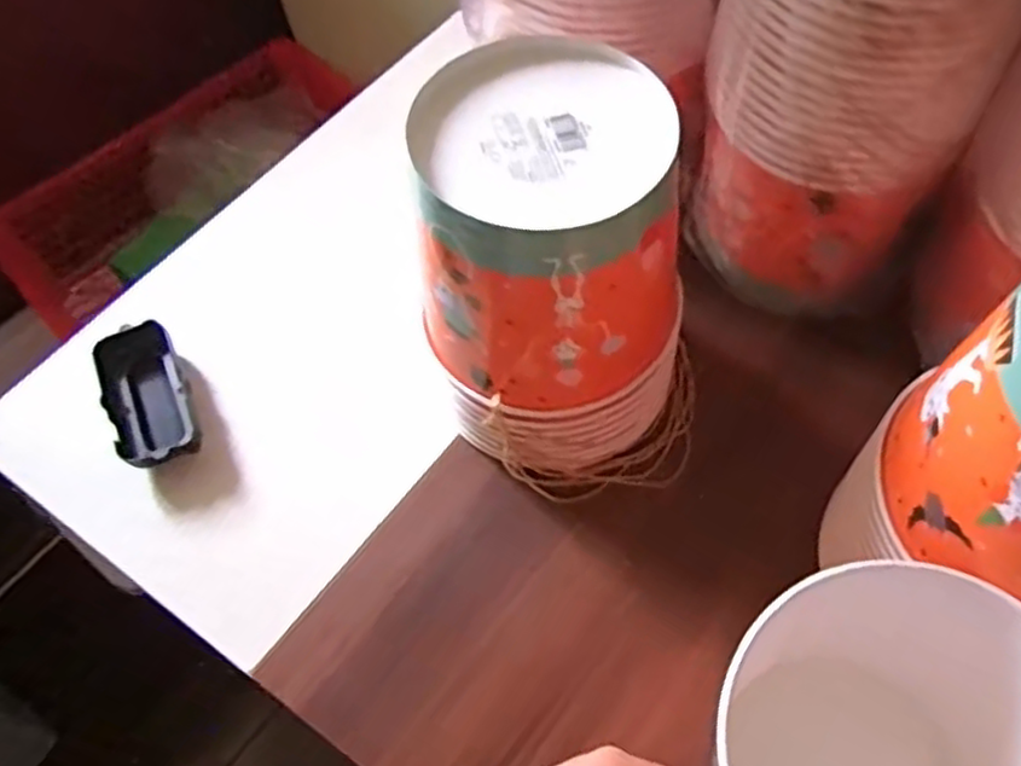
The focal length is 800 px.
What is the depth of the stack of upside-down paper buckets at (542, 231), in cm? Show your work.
Edge pixels: (539, 36), (548, 478)
True size ≈ 26.1 cm
Size in pixels = √((548 - 539)² + (478 - 36)²) = 442 px
Depth = focal length × true size / size in pixels = 800 × 26.1 / 442 = 47.2 cm
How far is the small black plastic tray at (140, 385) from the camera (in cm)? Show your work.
Edge pixels: (124, 328), (166, 462)
True size ≈ 9.4 cm
Size in pixels = √((166 - 124)² + (462 - 328)²) = 140 px
Depth = focal length × true size / size in pixels = 800 × 9.4 / 140 = 53.7 cm
